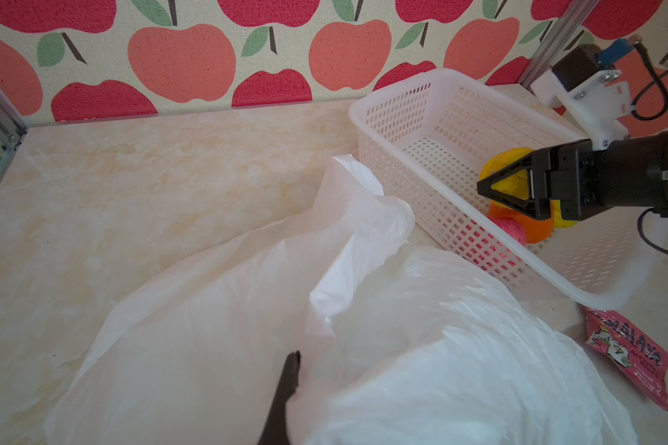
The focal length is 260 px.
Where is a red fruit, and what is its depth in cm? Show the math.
Location: (265, 88)
Edges: (235, 89), (308, 84)
Apparent span = √((308 - 235)² + (89 - 84)²) = 73 px
True span ≈ 16.4 cm
Distance = focal length · true span / apparent span = 260 · 16.4 / 73 = 58.4 cm
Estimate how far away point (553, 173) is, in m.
0.260
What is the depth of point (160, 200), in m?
0.400
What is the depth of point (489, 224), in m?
0.277
